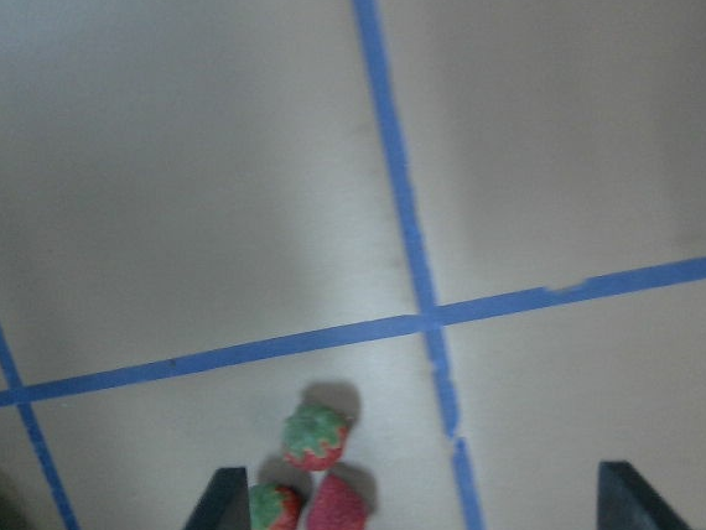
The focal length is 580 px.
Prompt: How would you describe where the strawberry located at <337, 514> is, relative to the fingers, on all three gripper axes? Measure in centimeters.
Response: Left 3.2 centimeters, down 7.3 centimeters and forward 11.4 centimeters

